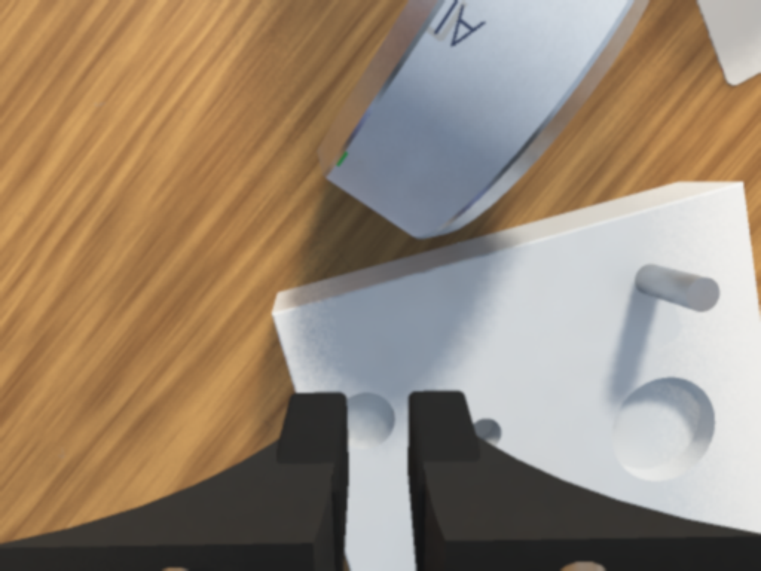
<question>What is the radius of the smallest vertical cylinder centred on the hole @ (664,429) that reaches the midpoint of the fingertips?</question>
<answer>around 10 cm</answer>
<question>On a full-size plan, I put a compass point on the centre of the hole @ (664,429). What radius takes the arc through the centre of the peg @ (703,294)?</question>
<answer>around 5 cm</answer>
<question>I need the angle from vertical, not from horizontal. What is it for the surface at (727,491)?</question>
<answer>around 90°</answer>
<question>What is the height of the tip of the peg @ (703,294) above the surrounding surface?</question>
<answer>around 2 cm</answer>
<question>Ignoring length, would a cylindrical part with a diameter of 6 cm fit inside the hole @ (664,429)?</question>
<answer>no</answer>
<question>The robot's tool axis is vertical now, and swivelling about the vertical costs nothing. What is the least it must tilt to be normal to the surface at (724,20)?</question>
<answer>around 0°</answer>
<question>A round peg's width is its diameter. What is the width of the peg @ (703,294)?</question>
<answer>around 1 cm</answer>
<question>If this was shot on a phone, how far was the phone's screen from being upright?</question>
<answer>around 78°</answer>
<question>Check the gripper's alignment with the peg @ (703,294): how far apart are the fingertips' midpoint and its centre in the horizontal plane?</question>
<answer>around 9 cm</answer>
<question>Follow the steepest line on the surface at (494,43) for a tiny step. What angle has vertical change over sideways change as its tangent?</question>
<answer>around 14°</answer>
